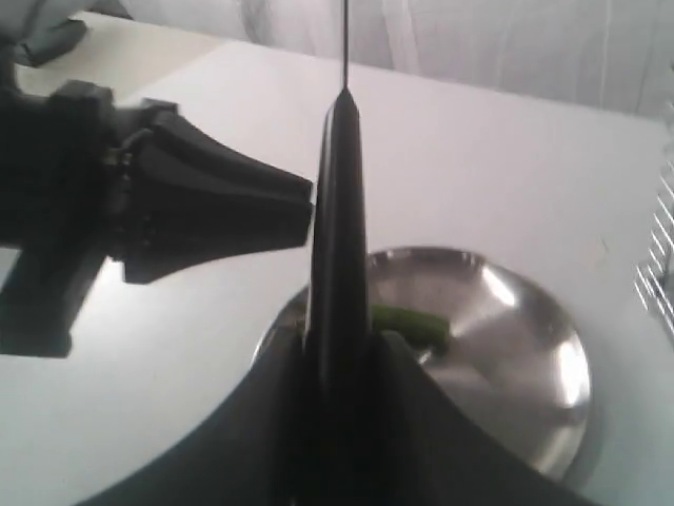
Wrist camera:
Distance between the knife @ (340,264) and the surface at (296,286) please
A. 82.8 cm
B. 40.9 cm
B
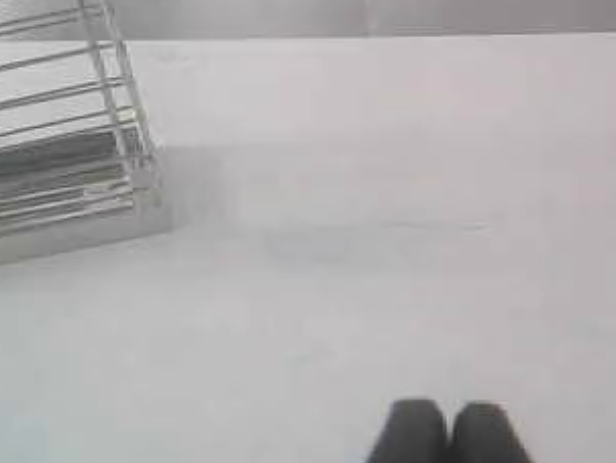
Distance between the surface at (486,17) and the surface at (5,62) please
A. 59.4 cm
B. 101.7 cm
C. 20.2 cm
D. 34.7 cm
D
